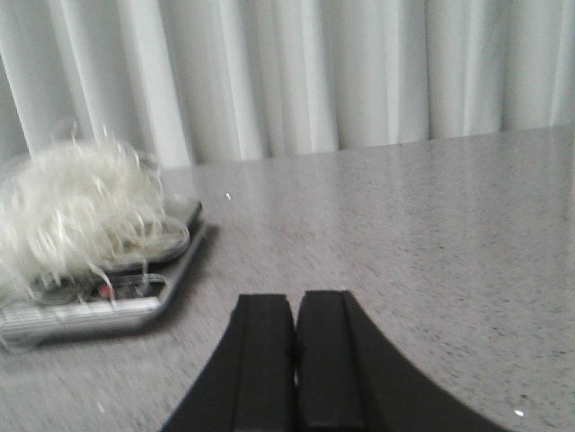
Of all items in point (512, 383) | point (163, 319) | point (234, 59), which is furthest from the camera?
point (234, 59)

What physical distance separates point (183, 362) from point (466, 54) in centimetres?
70.5

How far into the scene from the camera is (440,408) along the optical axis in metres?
0.07

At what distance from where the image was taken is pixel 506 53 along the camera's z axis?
78.2 centimetres

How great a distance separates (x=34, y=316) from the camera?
331 mm

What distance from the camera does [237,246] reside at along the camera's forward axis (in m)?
0.46

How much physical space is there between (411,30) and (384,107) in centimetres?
13.2

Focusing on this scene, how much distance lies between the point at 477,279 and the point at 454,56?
1.790 feet

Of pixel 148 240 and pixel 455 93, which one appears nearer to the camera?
pixel 148 240

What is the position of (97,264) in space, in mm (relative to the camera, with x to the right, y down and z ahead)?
(-153, 48, 365)

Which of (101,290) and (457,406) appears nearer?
(457,406)

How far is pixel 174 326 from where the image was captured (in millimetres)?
338

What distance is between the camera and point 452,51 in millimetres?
768

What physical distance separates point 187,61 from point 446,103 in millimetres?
469

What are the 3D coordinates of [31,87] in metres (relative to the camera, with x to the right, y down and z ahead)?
(-0.441, -0.205, 0.779)

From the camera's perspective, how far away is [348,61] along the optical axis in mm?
783

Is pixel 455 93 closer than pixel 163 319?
No

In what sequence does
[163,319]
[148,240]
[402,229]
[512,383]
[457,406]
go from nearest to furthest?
[457,406]
[512,383]
[163,319]
[148,240]
[402,229]

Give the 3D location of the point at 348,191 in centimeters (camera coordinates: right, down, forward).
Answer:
(8.5, -1.9, 58.9)

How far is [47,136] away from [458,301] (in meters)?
0.77

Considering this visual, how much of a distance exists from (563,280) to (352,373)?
1.051 ft

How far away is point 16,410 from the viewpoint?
0.876 ft

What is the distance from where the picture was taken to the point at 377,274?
374 mm
